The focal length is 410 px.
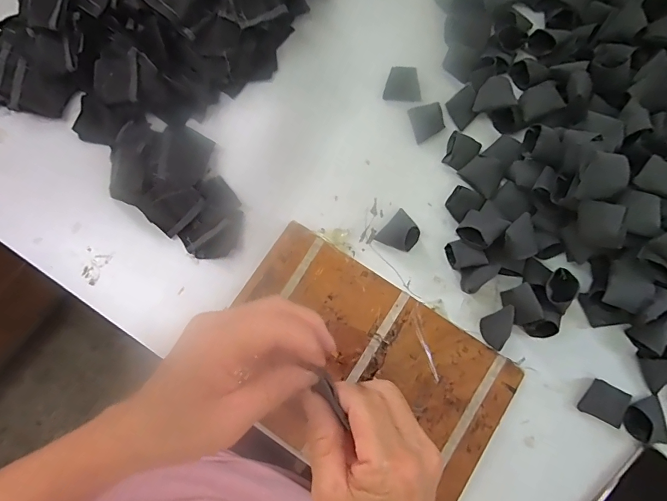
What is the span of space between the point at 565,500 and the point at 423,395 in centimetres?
16.1

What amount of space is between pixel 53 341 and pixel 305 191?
1.003 meters

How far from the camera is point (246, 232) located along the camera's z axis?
0.429 meters

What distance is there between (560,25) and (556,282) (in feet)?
1.020

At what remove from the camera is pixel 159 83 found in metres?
0.436

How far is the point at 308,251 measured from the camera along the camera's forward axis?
1.358 feet

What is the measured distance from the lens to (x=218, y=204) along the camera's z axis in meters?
0.427

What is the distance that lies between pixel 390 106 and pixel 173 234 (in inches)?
10.98

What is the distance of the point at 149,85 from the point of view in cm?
43.2

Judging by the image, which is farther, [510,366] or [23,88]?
[23,88]

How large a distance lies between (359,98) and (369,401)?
0.363 metres

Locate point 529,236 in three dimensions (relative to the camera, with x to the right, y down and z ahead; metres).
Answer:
(0.192, -0.014, 0.397)

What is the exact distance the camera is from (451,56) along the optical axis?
479 millimetres

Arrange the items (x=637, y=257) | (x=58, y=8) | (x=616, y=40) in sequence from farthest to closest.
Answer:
(x=616, y=40), (x=58, y=8), (x=637, y=257)

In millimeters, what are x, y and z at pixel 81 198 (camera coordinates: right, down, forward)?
(-269, -55, 435)

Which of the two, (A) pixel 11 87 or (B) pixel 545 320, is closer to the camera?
(B) pixel 545 320

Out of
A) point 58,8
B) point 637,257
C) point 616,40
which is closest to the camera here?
point 637,257

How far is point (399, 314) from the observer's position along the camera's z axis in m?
0.401

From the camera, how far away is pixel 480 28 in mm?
478

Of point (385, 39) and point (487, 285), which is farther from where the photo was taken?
point (385, 39)

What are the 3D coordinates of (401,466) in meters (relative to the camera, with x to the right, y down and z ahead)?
(0.032, 0.101, 0.190)

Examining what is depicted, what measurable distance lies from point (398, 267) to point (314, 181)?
13.1cm

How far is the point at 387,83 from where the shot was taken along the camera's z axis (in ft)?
1.544
